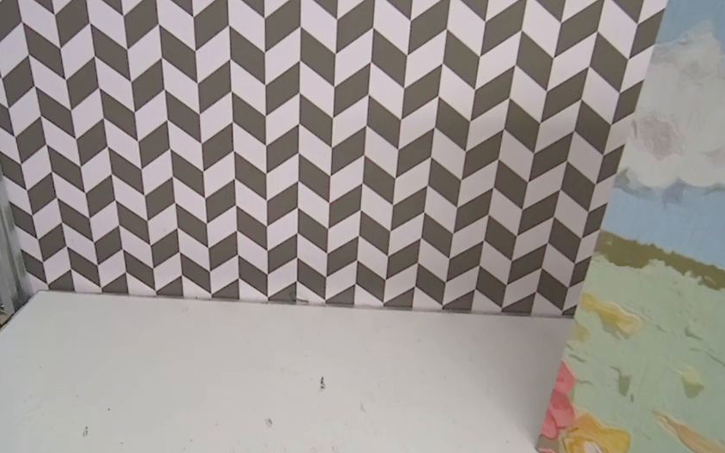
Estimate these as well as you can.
What depth does the camera see point column 107, row 138 at in cm? Number only.
44
What's the camera's distance to point column 501, row 429 in cm? Number only.
34
Find the depth of point column 335, row 27. (Unit: cm) Number only.
43
Point column 239, row 329 vs point column 714, row 127: is the first one farther from the camera?
yes
Which is further off, point column 226, row 164 or point column 661, row 233?
point column 226, row 164
how far is it point column 501, row 429 to point column 661, row 233
(Unit: cm) Number only.
14
What's the length of the vector from point column 239, row 329 to point column 226, row 164 in cm? Number only.
12
What's the straight distance from point column 714, row 127 over to point column 107, row 138 in cm? Number only.
38
